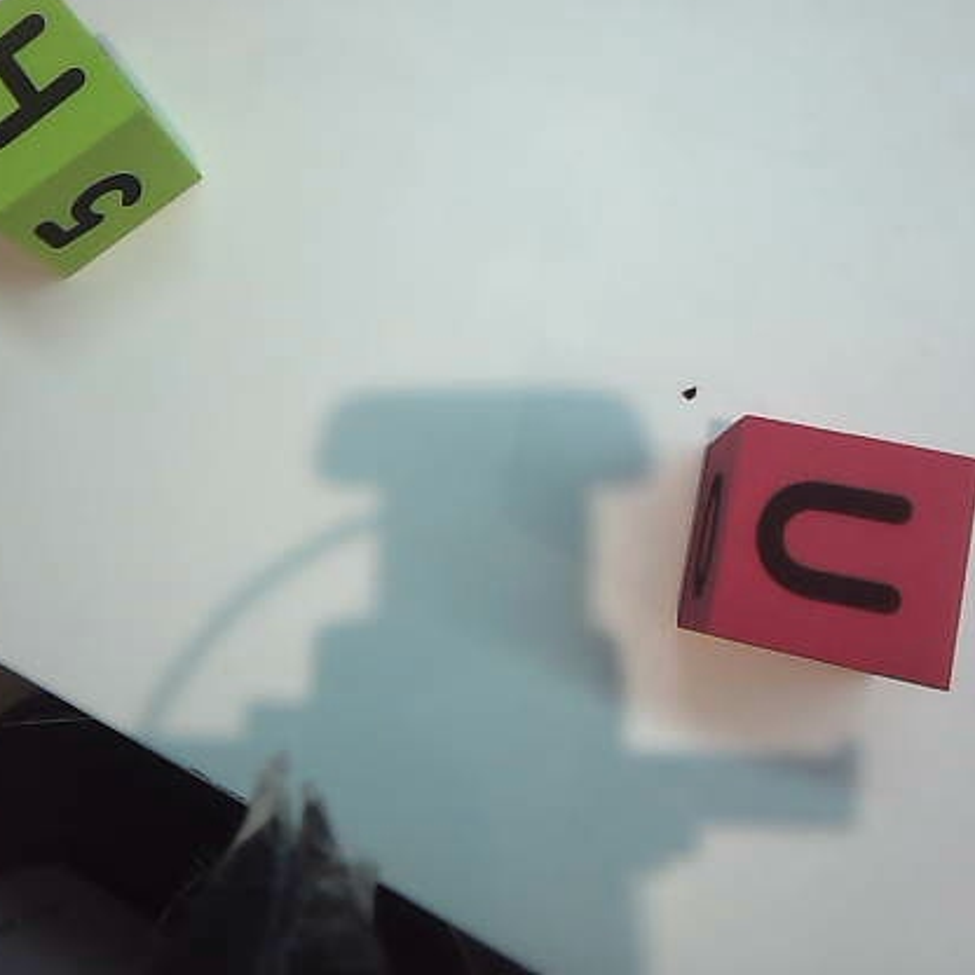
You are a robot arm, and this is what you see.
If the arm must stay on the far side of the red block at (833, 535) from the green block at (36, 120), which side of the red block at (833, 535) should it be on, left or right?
right

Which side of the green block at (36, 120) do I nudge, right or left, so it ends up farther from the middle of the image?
right

